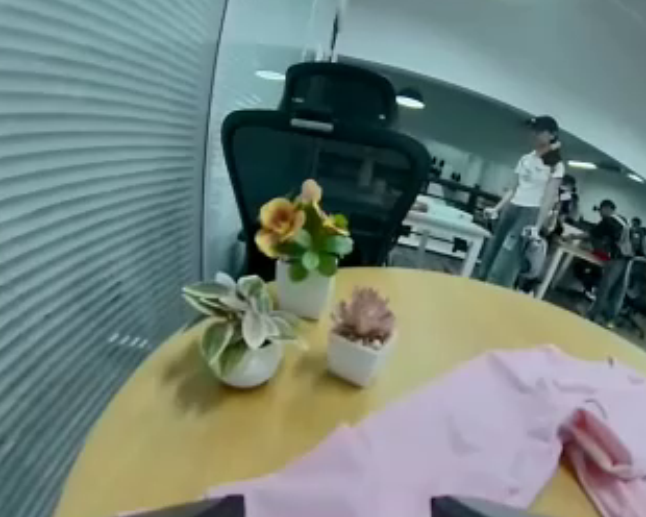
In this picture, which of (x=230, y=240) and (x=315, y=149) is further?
(x=230, y=240)

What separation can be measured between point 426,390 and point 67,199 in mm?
503

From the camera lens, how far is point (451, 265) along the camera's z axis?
150.14 inches

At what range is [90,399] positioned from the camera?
1.386 feet

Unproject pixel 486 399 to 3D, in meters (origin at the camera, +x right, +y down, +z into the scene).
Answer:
(0.159, 0.130, 0.258)

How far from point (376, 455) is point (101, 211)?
51.5 centimetres

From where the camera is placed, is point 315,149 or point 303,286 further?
point 315,149

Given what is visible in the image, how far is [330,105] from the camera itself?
0.783 m

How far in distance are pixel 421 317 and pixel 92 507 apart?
423 mm

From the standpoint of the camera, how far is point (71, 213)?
0.390 m

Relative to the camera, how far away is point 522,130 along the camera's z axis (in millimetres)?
4180

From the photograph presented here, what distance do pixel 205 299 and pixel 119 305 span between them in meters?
0.410

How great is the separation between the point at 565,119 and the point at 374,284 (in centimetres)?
454.1

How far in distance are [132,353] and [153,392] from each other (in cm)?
42.5

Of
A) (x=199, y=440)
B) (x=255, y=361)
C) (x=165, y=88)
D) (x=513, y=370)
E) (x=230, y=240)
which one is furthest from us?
(x=230, y=240)

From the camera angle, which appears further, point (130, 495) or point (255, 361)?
point (255, 361)

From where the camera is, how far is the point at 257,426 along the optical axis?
20.5 centimetres

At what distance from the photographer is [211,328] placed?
217 mm

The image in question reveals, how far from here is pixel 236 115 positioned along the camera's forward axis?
0.773 metres

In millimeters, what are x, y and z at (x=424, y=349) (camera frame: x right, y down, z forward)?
(119, 104, 346)

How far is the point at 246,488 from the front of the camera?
0.143 metres

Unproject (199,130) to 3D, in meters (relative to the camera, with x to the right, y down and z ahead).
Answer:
(-0.287, -0.309, 0.732)

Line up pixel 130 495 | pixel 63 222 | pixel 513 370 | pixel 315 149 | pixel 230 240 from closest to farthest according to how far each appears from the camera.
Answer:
1. pixel 130 495
2. pixel 513 370
3. pixel 63 222
4. pixel 315 149
5. pixel 230 240
